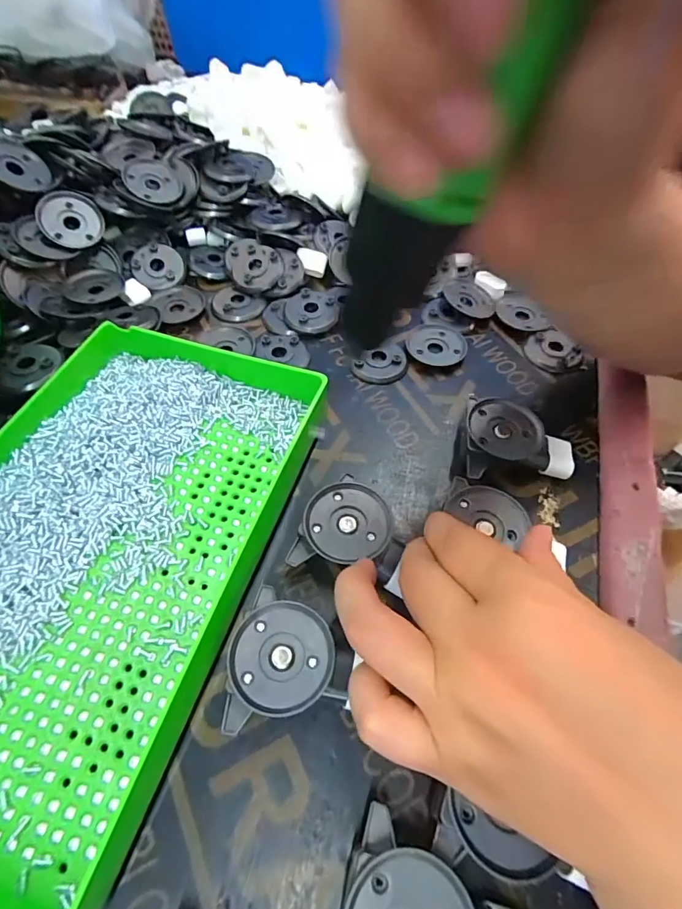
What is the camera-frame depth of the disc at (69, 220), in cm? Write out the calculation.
Opposite edges: (35, 220), (105, 221)
Real span across the view ≈ 5.1 cm
Span in the image = sqrt((105 - 35)^2 + (221 - 220)^2) = 70 px
Focal length ≈ 440 px
Distance = focal length * real span / span in the image = 440 * 5.1 / 70 = 32.1 cm
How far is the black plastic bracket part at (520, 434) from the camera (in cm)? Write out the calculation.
Opposite edges: (465, 417), (573, 455)
Real span across the view ≈ 6.6 cm
Span in the image = sqrt((573 - 465)^2 + (455 - 417)^2) = 114 px
Distance = focal length * real span / span in the image = 440 * 6.6 / 114 = 25.5 cm
